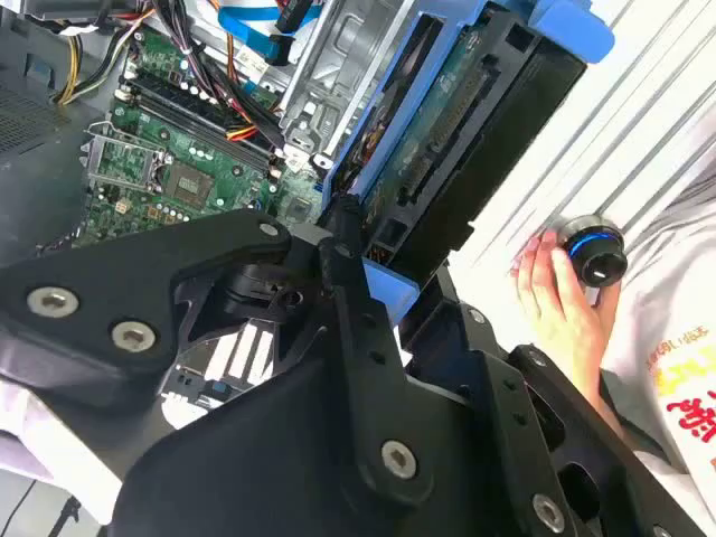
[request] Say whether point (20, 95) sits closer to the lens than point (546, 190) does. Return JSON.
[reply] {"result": true}
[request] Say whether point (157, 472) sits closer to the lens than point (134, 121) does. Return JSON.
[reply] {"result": true}
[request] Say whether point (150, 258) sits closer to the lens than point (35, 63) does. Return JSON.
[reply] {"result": true}
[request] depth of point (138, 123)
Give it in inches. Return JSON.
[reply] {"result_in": 16.4}
